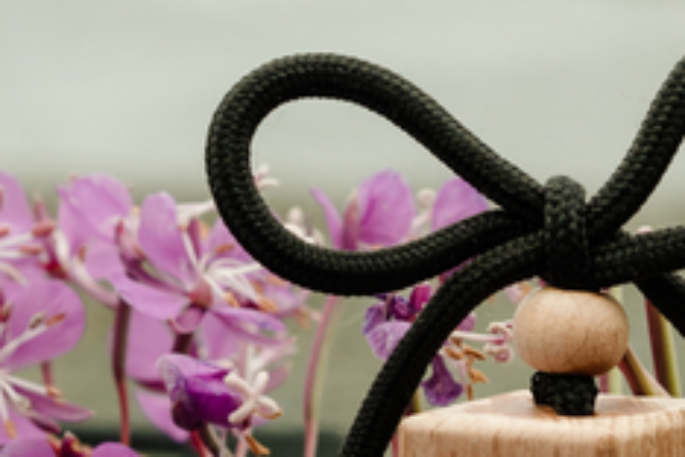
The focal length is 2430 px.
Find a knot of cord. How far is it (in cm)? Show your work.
Location: (566, 235)
Edges: (560, 174), (572, 291)
Size in the image = sqrt((572 - 560)**2 + (291 - 174)**2) = 118 px
Physical size ~ 1.0 cm
Distance = focal length * physical size / size in the image = 2430 * 1.0 / 118 = 20.6 cm
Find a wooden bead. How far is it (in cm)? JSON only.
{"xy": [569, 332], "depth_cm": 21.4}
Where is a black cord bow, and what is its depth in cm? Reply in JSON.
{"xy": [601, 262], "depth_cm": 21.6}
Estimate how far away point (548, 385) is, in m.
0.217
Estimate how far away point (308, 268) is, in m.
0.218
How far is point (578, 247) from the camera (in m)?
0.215
